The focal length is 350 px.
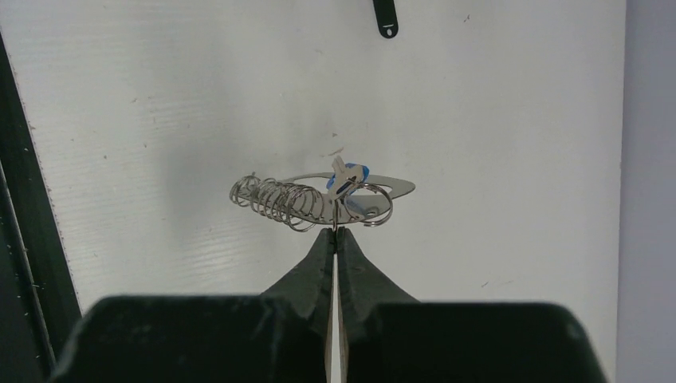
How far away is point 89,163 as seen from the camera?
0.841 feet

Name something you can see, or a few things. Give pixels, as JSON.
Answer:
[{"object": "keyring", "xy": [307, 203]}]

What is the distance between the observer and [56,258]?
25.8 cm

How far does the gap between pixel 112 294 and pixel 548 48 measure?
1.777ft

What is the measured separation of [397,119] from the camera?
14.04 inches

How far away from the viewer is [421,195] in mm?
380

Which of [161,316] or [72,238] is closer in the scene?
[161,316]

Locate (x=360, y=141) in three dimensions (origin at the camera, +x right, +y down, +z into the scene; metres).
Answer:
(0.022, -0.053, 0.343)

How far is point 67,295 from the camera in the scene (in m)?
0.264

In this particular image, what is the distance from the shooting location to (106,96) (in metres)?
0.255

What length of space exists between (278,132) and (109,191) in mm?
142

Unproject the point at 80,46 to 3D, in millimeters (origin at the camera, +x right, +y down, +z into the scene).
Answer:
(-186, -106, 245)

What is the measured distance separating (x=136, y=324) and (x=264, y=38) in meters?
0.304

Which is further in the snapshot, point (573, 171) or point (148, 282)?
point (573, 171)

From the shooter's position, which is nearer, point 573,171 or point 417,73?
point 417,73

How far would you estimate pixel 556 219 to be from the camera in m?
0.474

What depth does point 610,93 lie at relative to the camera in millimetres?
486

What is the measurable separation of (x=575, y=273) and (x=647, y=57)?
31.7cm
